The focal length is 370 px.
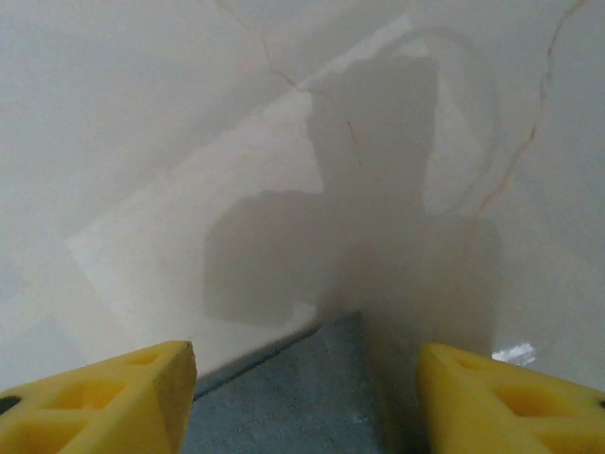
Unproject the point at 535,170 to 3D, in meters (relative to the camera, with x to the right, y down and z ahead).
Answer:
(0.051, -0.012, 0.080)

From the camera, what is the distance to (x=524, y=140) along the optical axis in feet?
0.257

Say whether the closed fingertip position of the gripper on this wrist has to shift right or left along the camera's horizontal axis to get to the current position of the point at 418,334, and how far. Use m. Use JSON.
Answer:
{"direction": "right", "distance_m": 0.029}

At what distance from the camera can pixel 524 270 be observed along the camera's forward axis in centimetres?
8.6

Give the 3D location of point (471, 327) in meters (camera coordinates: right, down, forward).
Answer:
(0.043, 0.025, 0.092)

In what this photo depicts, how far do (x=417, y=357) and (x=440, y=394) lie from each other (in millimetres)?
17

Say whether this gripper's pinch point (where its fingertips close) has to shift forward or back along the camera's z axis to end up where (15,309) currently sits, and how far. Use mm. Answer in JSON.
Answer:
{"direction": "forward", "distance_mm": 22}

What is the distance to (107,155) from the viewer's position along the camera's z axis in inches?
3.78

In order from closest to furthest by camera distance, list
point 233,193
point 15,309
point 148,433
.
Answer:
point 148,433, point 233,193, point 15,309

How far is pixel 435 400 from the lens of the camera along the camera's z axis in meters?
0.083

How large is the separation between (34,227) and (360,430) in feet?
0.347

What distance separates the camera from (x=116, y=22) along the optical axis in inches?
3.39

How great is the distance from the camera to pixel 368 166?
86 mm

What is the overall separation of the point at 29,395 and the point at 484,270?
0.096 metres

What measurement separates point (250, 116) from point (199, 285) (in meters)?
0.047

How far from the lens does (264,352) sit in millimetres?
103

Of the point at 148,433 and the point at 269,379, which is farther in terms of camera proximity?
the point at 269,379

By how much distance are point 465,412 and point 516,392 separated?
1.2 centimetres

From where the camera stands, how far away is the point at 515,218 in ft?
0.273

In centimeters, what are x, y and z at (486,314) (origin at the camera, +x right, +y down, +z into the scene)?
(4.6, 2.1, 9.1)

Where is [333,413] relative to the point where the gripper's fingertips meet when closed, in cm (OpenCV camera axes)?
(0.7, 1.4, 0.0)

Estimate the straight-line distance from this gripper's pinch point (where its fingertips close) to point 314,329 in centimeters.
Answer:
0.9

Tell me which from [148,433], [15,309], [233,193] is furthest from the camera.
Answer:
[15,309]

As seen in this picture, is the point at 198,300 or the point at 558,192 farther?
the point at 198,300

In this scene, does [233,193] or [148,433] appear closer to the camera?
[148,433]

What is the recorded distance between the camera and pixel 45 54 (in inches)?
3.58
